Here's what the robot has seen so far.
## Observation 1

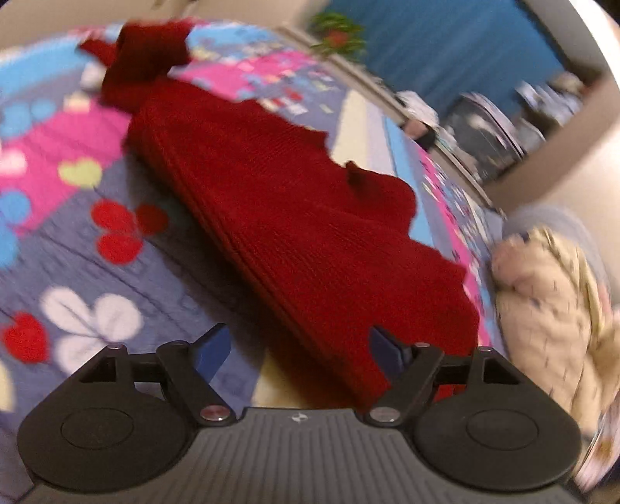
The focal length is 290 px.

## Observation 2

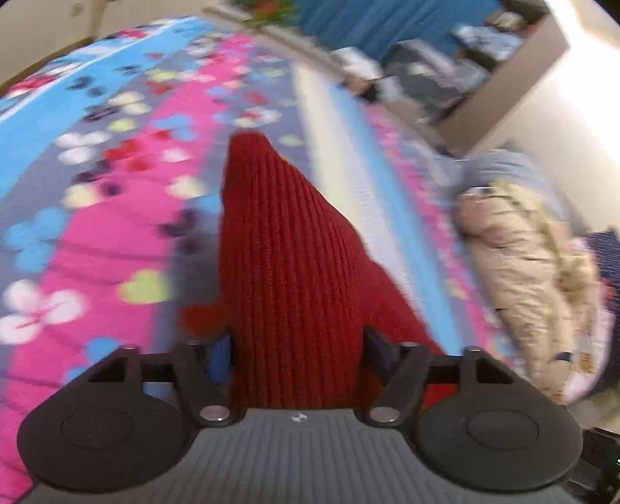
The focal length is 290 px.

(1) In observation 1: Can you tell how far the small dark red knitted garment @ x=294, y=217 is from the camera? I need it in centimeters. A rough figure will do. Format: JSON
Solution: {"estimate_cm": 24}
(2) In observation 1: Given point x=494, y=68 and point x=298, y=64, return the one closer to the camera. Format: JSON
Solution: {"estimate": "point x=298, y=64"}
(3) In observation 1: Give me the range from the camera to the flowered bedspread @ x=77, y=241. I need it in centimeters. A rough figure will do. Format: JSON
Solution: {"estimate_cm": 16}
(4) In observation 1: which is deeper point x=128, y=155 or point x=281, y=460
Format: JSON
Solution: {"estimate": "point x=128, y=155"}
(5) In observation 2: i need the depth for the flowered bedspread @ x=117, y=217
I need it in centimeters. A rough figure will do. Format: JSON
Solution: {"estimate_cm": 25}
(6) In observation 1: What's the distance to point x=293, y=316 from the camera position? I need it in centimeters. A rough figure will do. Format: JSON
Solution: {"estimate_cm": 18}
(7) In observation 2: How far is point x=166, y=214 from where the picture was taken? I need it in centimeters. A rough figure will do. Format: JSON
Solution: {"estimate_cm": 29}
